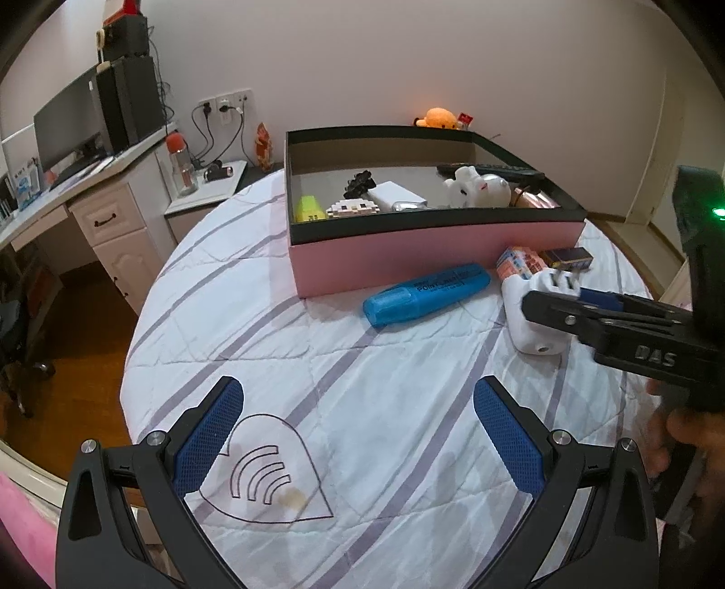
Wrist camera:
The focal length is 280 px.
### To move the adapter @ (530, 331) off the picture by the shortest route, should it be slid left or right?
right

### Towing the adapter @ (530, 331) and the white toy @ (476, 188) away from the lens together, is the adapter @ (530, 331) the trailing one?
yes

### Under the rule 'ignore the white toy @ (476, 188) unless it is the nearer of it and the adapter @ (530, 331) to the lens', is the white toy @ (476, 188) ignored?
yes

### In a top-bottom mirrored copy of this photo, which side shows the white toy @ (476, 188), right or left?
right

